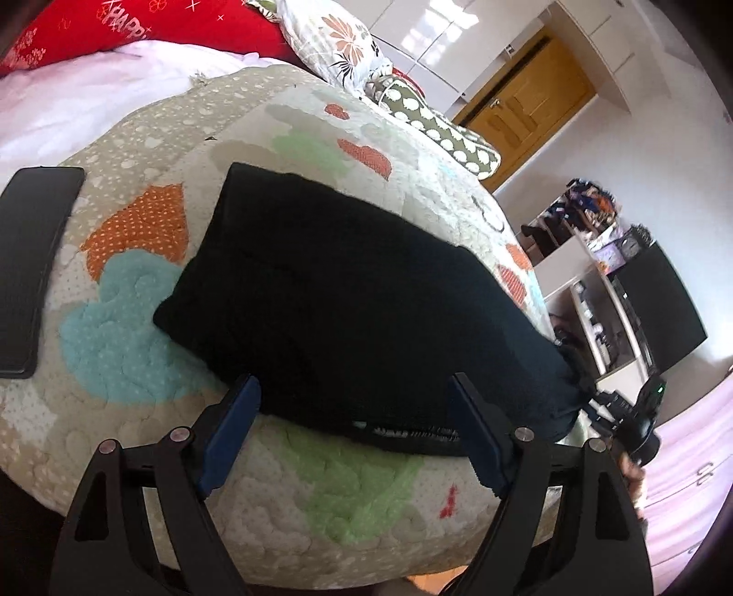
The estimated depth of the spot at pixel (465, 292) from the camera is 249 mm.
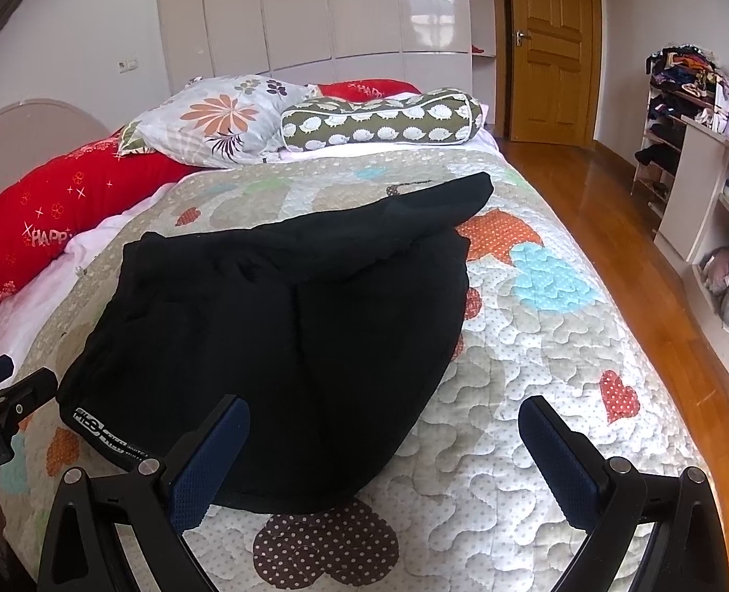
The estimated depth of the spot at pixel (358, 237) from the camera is 276 mm.
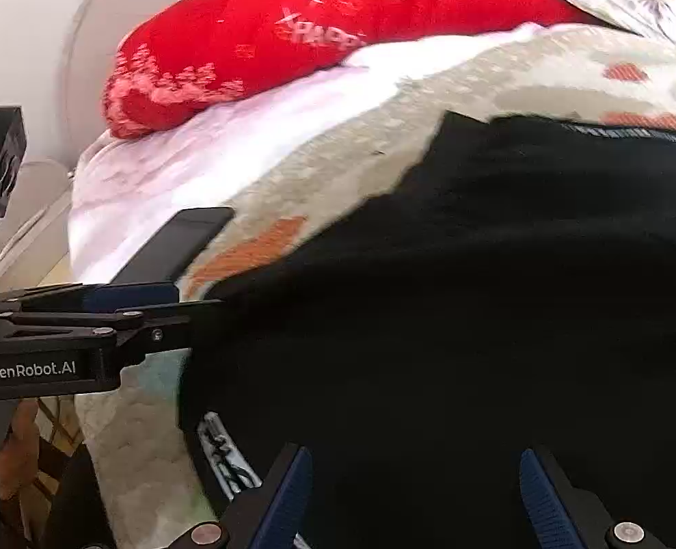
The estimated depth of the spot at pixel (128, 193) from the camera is 550 mm.
